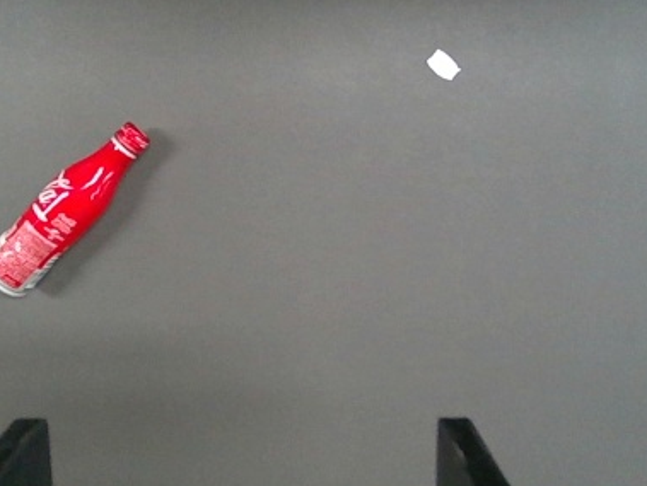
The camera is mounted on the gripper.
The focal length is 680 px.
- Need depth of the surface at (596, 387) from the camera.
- approx. 63.7 centimetres
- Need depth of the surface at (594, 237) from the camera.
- approx. 60.9 centimetres
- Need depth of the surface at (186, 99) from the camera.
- approx. 56.7 centimetres
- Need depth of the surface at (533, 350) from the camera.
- approx. 62.6 centimetres
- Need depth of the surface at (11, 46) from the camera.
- approx. 54.9 centimetres
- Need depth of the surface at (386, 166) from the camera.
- approx. 58.7 centimetres
